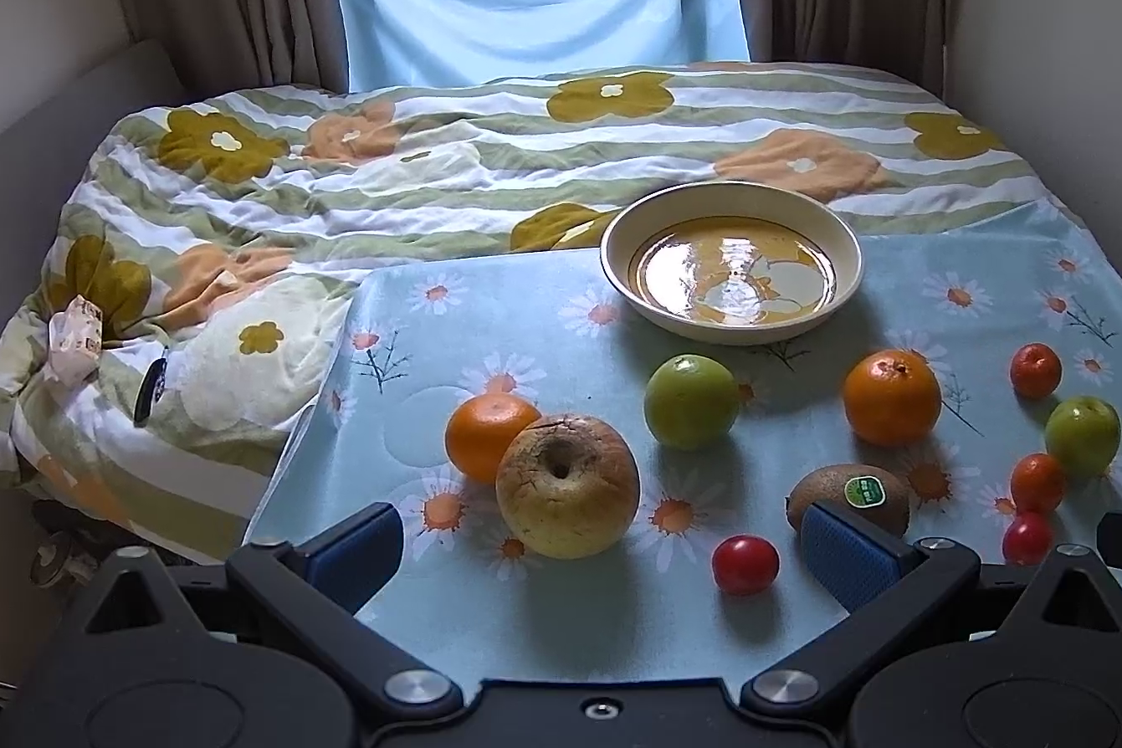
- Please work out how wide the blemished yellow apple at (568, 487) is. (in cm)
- I'd put it at 7 cm.
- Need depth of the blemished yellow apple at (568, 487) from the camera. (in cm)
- I'd estimate 29 cm.
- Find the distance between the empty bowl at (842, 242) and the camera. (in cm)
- 46 cm, roughly.
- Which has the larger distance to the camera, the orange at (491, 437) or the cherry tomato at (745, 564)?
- The orange is further away.
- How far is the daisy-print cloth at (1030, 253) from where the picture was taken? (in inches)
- Estimated at 19 in.
